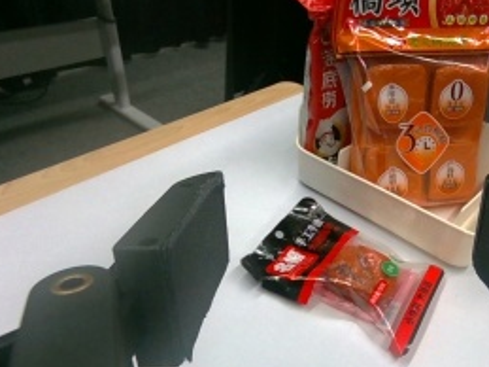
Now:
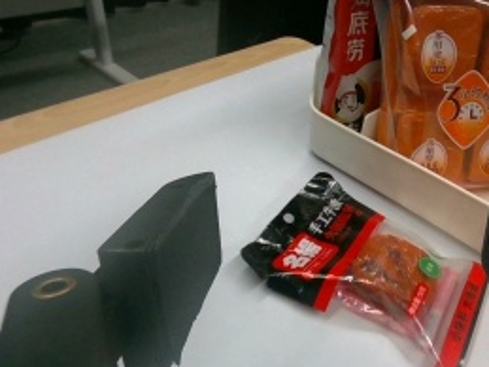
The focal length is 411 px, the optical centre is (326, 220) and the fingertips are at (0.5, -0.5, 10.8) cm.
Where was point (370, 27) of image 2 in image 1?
[339, 82]
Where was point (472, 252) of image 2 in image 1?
[431, 257]
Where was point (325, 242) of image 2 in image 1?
[308, 252]
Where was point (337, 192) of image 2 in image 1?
[319, 212]
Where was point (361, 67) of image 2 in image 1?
[335, 112]
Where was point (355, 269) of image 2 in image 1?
[330, 272]
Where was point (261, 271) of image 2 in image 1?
[257, 275]
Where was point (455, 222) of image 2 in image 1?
[417, 233]
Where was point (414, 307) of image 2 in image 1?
[375, 298]
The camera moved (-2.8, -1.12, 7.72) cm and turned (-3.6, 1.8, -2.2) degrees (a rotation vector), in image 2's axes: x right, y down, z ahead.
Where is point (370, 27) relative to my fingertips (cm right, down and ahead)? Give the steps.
Same point in image 1: (339, 82)
Lens distortion: small
Corrected for the turn = (339, 82) rotated by (3.6, -1.8, 2.2) degrees = (332, 53)
Parallax in x = 332 − 370 = -38 px
Pixels from centre = 332 − 326 = 6 px
Depth = (focal length × move right − pixels from centre × move ahead) / parallax = (411 × (-2.8) − 6 × 7.72) / (-38) = (-1150.8 − 46.32) / (-38) = -1197.12 / (-38) = 31.5 cm
Right of the camera = (x − centre x) × depth / focal length = (370 − 326) × 31.5 / 411 = 3.4 cm
Down from the camera = (y − centre y) × depth / focal length = (27 − 220) × 31.5 / 411 = -14.8 cm
Offset = (right, down, depth) − fingertips = (3.4, -14.8, 31.5) − (0.5, -0.5, 10.8) = (2.9, -14.3, 20.7) cm
Would the fingertips close on that exact spot? no
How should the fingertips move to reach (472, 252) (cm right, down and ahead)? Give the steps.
Same point in image 1: (431, 257)
Lens distortion: small
Corrected for the turn = (431, 257) rotated by (3.6, -1.8, 2.2) degrees = (416, 235)
Parallax in x = 416 − 472 = -56 px
Pixels from centre = 416 − 326 = 90 px
Depth = (focal length × move right − pixels from centre × move ahead) / parallax = (411 × (-2.8) − 90 × 7.72) / (-56) = (-1150.8 − 694.8) / (-56) = -1845.6 / (-56) = 33.0 cm
Right of the camera = (x − centre x) × depth / focal length = (472 − 326) × 33.0 / 411 = 11.7 cm
Down from the camera = (y − centre y) × depth / focal length = (252 − 220) × 33.0 / 411 = 2.6 cm
Offset = (right, down, depth) − fingertips = (11.7, 2.6, 33.0) − (0.5, -0.5, 10.8) = (11.2, 3.1, 22.2) cm
Would the fingertips close on that exact spot? no
